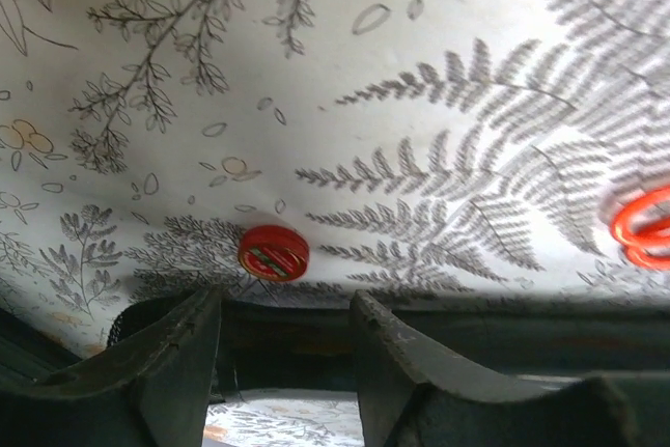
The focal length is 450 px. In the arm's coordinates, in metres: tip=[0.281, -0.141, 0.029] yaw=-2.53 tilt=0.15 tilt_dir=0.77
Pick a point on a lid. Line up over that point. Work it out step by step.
Lid: at (272, 251)
Where the gripper would land: (288, 256)
Gap right in the image ≈ -0.005 m
Gap up in the image ≈ 0.001 m
Image right, in the arm's axes = (cos(yaw), sin(yaw)) = (cos(-2.53), sin(-2.53)) = (-0.819, -0.574)
Image up, in the arm's axes = (-sin(yaw), cos(yaw)) = (0.574, -0.819)
Move = gap right × image right + gap up × image up = -0.005 × (-0.819, -0.574) + 0.001 × (0.574, -0.819) = (0.005, 0.002) m
Target = tip + move = (0.281, -0.141) + (0.005, 0.002) = (0.286, -0.139) m
Length of the move = √(0.005² + 0.002²) = 0.005 m
Already lined up (within 0.02 m)? 0.005 < 0.02, so yes
